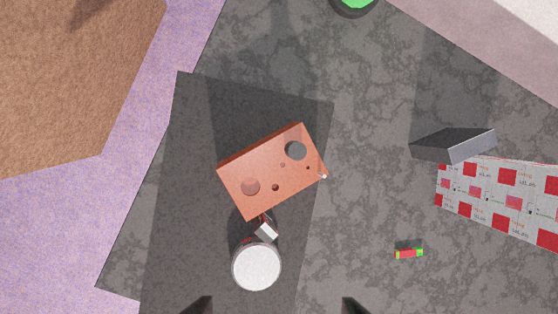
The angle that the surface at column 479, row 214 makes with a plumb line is 0°.
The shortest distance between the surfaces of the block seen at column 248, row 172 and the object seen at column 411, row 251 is 22.7 centimeters.
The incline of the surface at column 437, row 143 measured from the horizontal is 89°.
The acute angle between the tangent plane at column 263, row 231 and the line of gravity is 89°.
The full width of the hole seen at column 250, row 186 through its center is 2.9 centimeters.
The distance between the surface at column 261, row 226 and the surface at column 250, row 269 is 9.6 centimeters.
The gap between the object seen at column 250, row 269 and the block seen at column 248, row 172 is 5.0 centimeters.
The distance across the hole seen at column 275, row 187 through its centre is 1.2 centimeters.
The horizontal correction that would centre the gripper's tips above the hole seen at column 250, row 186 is 3.9 centimeters.
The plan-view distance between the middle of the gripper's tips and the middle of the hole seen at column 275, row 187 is 6.6 centimeters.
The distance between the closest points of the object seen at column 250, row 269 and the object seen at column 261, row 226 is 1.2 centimeters.
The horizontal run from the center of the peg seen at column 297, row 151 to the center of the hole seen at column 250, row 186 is 8.4 centimeters.
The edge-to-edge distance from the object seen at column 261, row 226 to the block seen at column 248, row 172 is 1.2 centimeters.
